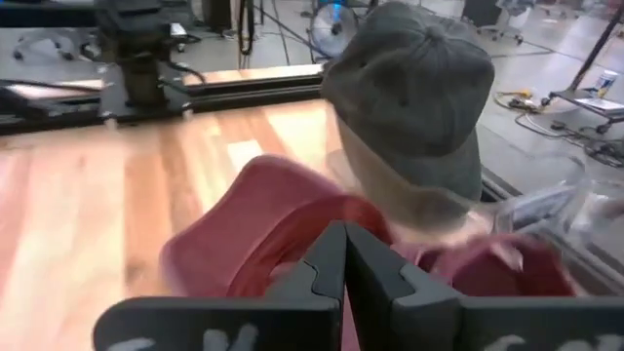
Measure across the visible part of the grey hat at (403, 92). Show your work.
Physical size ≈ 15.8 cm
Edges: (325, 72), (480, 112)
Apparent size = sqrt((480 - 325)^2 + (112 - 72)^2) = 160 px
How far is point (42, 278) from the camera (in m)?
0.27
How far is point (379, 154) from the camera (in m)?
0.32
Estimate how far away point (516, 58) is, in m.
3.91
